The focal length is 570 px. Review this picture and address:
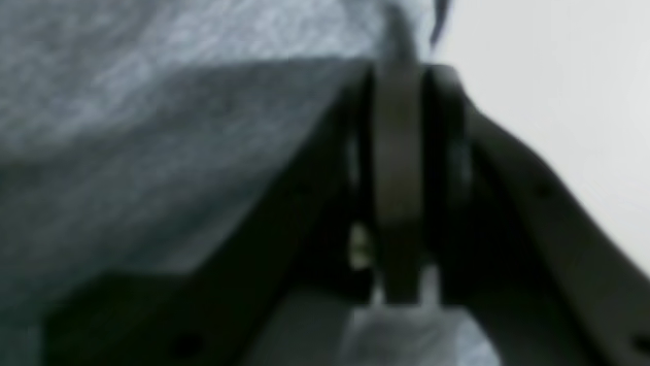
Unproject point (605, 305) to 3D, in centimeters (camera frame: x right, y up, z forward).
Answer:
(3.0, -1.3, 5.8)

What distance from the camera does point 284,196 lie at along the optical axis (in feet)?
0.278

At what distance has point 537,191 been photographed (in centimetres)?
7.8

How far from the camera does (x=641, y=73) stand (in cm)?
10.9

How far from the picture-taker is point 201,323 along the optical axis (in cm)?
6.5

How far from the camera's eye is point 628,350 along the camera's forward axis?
5.3 centimetres

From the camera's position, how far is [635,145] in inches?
4.42

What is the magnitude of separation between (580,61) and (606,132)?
1.6 cm

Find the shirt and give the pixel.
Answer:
(71,35)

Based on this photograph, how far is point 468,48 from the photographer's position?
11.0 cm

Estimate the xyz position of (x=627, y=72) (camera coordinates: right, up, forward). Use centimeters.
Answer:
(6.4, 2.3, 10.9)

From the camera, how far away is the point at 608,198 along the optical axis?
115mm
